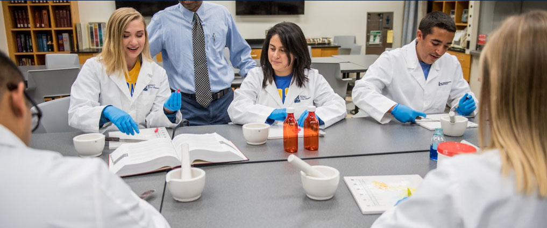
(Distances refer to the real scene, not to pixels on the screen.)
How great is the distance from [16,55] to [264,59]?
5211mm

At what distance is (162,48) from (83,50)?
12.7 feet

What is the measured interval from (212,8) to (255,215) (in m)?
1.82

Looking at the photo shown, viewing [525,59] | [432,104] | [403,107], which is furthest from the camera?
[432,104]

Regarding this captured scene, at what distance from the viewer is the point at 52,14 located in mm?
5504

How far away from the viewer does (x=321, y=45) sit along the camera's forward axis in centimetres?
629

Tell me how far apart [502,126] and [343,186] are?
1.69ft

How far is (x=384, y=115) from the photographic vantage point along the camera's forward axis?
189 cm

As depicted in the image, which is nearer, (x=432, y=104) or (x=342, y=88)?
(x=432, y=104)

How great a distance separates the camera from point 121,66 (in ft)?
6.04

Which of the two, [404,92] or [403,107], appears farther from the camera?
[404,92]

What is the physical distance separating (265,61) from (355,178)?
3.60ft

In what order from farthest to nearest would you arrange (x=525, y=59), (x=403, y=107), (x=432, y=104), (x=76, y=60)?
(x=76, y=60), (x=432, y=104), (x=403, y=107), (x=525, y=59)

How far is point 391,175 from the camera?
117 cm

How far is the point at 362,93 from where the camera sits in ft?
6.77

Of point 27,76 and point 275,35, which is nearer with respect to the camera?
point 275,35

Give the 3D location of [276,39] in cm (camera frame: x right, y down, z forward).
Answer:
(1, -39, 200)

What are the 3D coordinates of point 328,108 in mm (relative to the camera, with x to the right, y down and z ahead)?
(266, -26, 1859)

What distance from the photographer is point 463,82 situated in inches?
88.0

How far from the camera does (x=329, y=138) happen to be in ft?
5.26

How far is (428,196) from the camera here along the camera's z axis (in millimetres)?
661

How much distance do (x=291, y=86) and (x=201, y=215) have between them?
1.21 metres

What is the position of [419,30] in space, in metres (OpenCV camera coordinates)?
(0.80, -0.46, 2.11)
